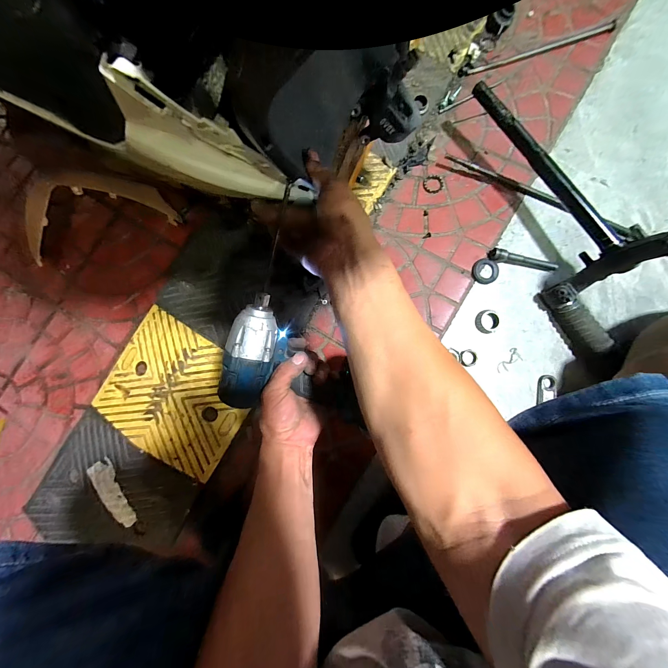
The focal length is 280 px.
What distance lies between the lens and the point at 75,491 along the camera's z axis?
563mm

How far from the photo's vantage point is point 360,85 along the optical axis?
38.6 cm

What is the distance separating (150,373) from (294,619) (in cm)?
49.5

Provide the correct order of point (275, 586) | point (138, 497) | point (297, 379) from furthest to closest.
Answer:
point (138, 497) > point (297, 379) > point (275, 586)

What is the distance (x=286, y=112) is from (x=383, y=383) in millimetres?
321

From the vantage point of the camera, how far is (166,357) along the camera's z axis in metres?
0.560

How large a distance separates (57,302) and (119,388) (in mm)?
249

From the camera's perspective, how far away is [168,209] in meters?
0.566

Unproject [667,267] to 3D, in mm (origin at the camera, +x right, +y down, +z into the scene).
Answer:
(676, -135, 569)

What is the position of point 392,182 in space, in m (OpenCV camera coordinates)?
(0.123, -0.317, 0.589)

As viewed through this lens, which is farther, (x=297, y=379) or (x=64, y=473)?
(x=64, y=473)

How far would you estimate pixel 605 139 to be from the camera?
0.576 meters

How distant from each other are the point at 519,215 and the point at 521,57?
357 millimetres

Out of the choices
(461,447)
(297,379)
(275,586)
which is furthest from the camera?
(297,379)

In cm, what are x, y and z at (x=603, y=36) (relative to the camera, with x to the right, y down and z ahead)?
(56.1, -61.8, 58.3)

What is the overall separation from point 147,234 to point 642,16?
1.146 metres

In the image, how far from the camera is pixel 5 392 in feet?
2.004

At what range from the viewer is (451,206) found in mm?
577

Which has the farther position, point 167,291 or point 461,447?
point 167,291

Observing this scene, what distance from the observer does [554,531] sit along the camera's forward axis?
159 millimetres

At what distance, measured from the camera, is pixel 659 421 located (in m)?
0.163

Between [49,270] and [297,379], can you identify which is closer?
[297,379]

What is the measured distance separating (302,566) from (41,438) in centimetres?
66.6
